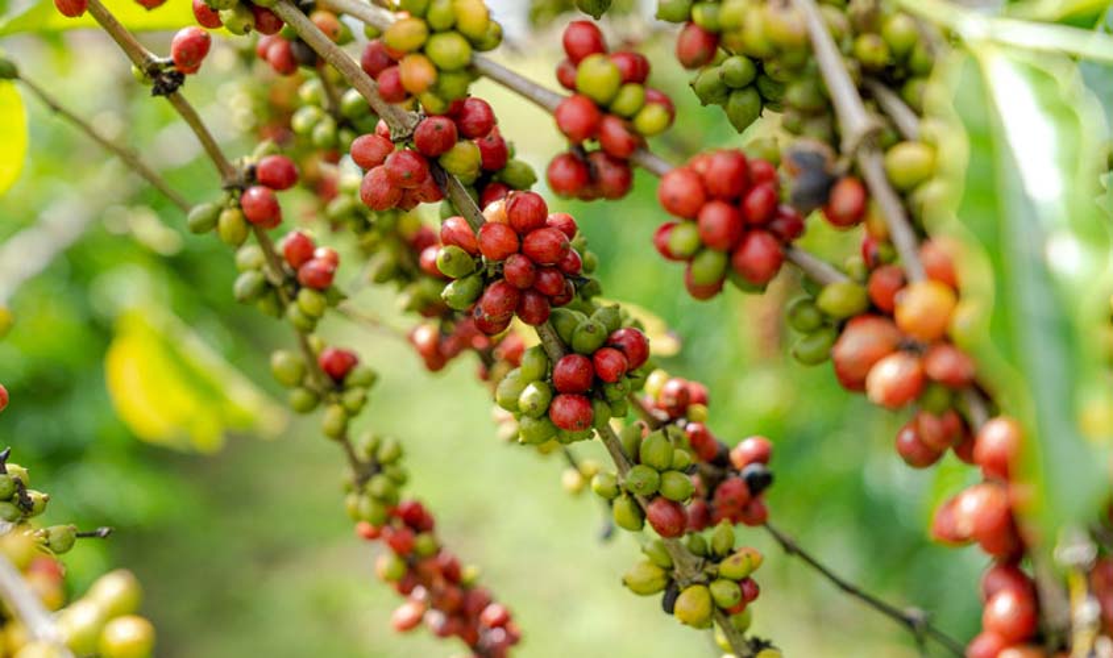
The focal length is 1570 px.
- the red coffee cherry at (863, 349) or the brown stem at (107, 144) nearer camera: the red coffee cherry
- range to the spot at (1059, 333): 317 mm
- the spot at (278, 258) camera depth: 501 mm
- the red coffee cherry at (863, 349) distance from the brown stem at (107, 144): 292 mm
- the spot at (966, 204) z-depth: 325 mm
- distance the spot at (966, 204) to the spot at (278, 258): 247 mm
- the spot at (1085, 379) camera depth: 312 mm
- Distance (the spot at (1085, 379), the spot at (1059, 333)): 11 mm
